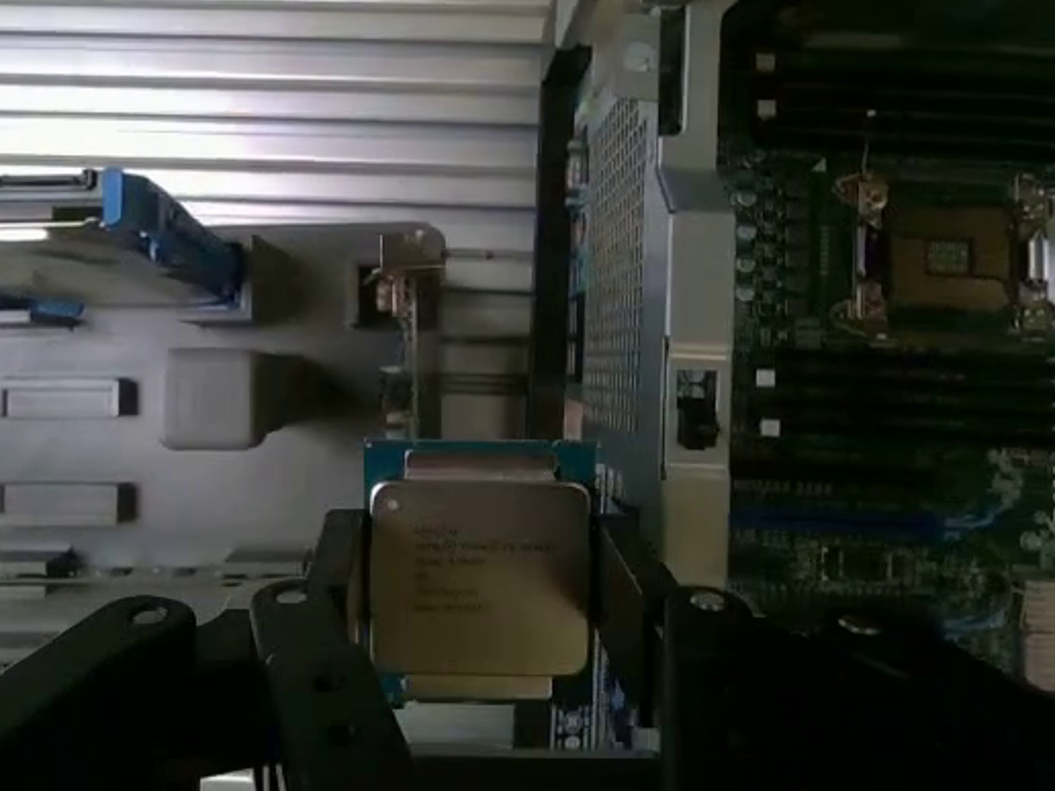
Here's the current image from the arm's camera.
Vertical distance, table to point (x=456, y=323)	0.00 m.
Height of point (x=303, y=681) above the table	0.28 m.
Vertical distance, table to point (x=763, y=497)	0.02 m.
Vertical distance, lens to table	0.37 m.
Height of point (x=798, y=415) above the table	0.02 m.
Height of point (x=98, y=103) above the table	0.00 m.
